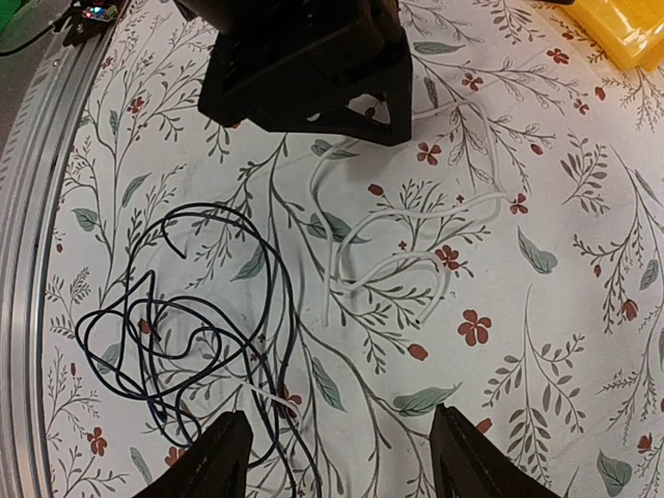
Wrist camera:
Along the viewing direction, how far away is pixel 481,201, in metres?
Looks like 0.169 m.
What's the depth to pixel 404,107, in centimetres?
It's 14.1 cm away.
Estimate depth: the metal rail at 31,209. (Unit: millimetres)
It's roughly 219 mm from the lens.
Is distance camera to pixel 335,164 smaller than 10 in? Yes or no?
yes
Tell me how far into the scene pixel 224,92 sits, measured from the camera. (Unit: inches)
Looks like 4.0 in.
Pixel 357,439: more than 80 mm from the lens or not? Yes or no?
yes
